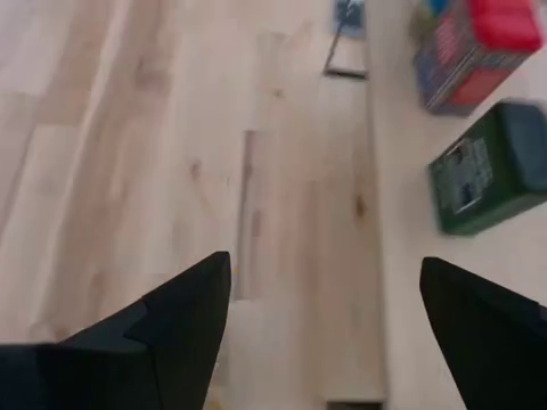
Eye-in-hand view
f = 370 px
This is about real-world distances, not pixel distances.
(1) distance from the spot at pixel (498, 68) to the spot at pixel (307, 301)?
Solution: 10.3 inches
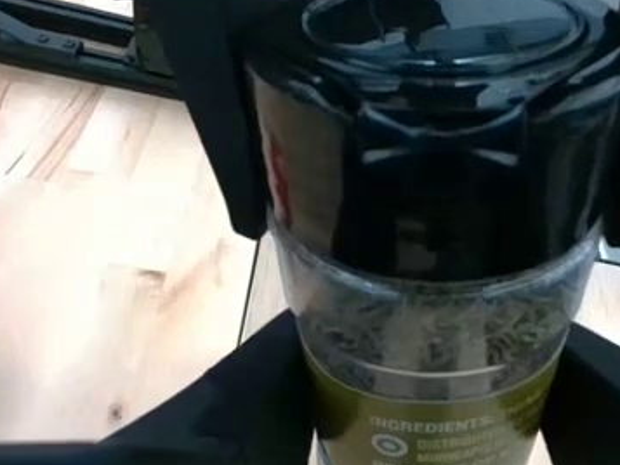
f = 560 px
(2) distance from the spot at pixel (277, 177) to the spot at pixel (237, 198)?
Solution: 0.6 inches
